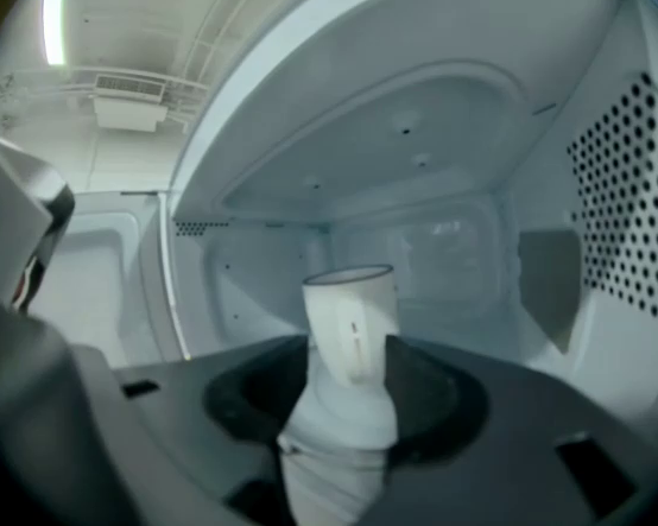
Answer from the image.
Q: what is the distance from camera to the white cup seen at (x=349, y=308) minus the distance to the spot at pixel (x=216, y=124)
In meters, please. Roughly is fine.
A: Around 0.06 m.
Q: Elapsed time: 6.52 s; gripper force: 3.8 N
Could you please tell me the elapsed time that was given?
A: 6.52 s
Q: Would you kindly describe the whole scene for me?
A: The view looks into the pale interior of what appears to be a microwave with its door open, with perforated panels on its walls. A cup is held near the middle, in front of a dark gripper body. A ceiling with a bright light and some pipes is visible at the upper left.
Q: Distance from camera to the spot at pixel (x=289, y=277): does it exceed 0.2 m? Reply YES or NO.
A: YES.
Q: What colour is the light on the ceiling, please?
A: The ceiling light is white, with a slight greenish tint.
Q: Please determine how far apart the white cup seen at (x=349, y=308) and the spot at pixel (x=289, y=277) are. In meters, please. Roughly is fine.
A: Around 0.17 m.
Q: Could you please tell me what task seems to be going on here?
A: The gripper seems to be putting a cup into a microwave or taking it out.
